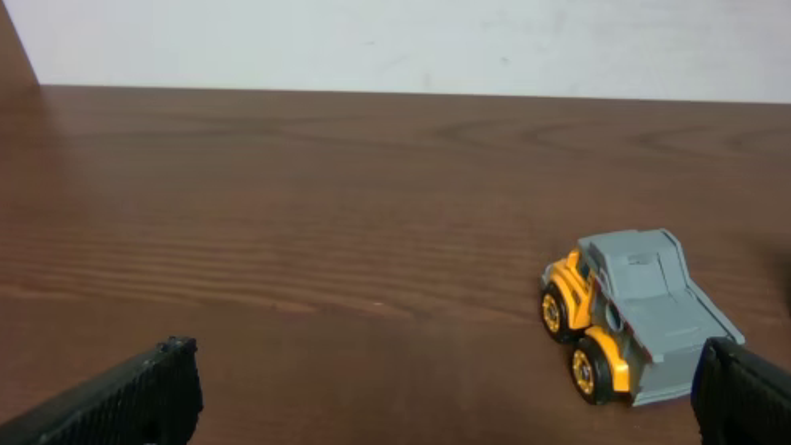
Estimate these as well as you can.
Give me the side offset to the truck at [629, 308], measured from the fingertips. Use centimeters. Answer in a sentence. The sideways correction needed to align the end effector with the truck at [629, 308] is 9.1 centimeters right.
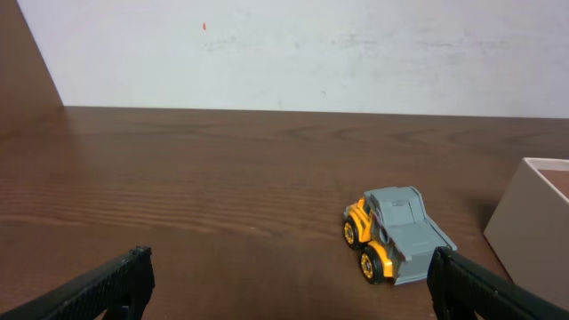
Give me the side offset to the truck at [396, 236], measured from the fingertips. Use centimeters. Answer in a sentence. The sideways correction needed to align the end effector with the truck at [396, 236] is 9.2 centimeters right.
